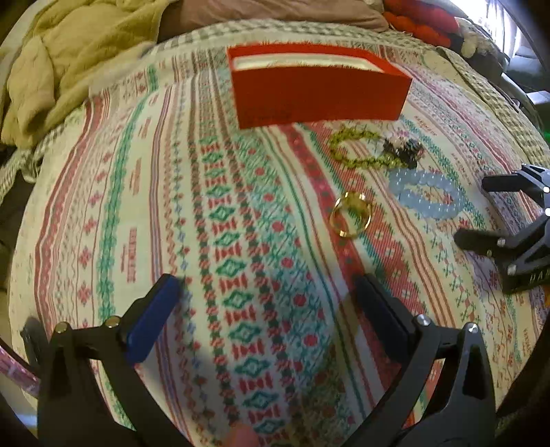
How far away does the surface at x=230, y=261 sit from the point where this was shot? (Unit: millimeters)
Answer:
114
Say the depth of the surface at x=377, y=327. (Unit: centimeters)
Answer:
7.7
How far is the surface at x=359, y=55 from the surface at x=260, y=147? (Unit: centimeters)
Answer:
19.9
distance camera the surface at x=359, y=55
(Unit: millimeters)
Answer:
193
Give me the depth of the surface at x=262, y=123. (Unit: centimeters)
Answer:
17.4
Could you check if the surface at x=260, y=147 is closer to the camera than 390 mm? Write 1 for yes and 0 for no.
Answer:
1
